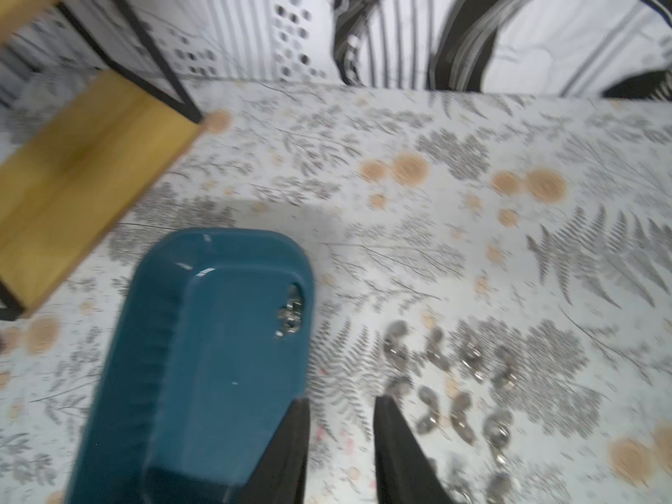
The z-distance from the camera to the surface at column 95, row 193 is 352mm.
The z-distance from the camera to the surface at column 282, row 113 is 370mm.
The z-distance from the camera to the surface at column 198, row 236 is 262mm.
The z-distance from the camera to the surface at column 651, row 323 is 249mm.
